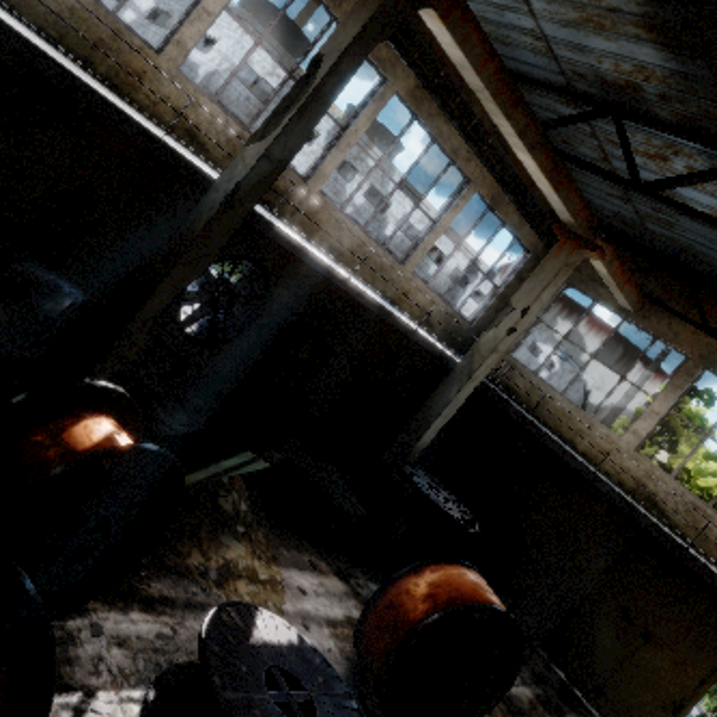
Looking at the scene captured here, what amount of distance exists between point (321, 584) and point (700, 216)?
27.5ft

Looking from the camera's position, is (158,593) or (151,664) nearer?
(151,664)

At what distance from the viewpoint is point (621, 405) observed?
2440 cm

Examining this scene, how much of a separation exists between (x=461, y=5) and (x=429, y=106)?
16.1ft

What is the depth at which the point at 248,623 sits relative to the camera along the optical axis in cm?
731

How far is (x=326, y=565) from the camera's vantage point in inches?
491

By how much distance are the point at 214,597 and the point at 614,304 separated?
541 inches

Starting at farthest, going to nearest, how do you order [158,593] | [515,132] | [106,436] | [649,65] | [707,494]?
[707,494] > [515,132] > [649,65] > [158,593] > [106,436]

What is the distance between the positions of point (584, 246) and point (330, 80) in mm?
8027

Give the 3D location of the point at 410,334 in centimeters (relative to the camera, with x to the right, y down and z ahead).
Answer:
(101, -59, 1430)

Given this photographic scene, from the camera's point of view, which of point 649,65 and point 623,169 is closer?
point 649,65

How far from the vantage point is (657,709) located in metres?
16.2

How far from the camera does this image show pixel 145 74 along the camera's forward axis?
10234 mm

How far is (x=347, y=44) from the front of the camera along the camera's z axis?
8637mm

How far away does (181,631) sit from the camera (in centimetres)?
800

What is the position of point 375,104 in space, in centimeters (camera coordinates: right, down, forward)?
(33, -516, 1334)

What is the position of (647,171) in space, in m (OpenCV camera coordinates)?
(5.92, -3.97, 14.36)

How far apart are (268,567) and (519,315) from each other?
7671mm

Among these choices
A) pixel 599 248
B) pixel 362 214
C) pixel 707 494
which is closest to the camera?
pixel 599 248

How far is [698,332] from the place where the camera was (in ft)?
57.6

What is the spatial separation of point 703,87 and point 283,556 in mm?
9637

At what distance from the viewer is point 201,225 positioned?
9022 millimetres

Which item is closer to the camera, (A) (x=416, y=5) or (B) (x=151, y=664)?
(B) (x=151, y=664)
